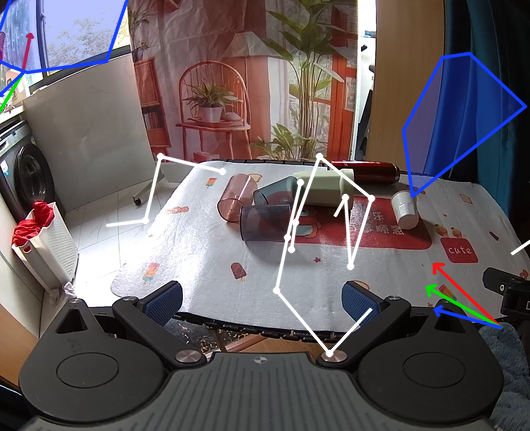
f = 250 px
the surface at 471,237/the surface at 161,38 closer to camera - The surface at 471,237
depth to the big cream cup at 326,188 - 49.2 centimetres
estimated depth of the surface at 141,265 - 42.8 centimetres
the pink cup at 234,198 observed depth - 47.9 centimetres
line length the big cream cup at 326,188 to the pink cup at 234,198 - 18.7 centimetres
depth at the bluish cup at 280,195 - 49.4 centimetres
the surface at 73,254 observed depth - 106.3 centimetres
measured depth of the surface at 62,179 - 136.3 centimetres
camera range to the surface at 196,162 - 140.3 centimetres
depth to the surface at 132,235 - 126.7 centimetres
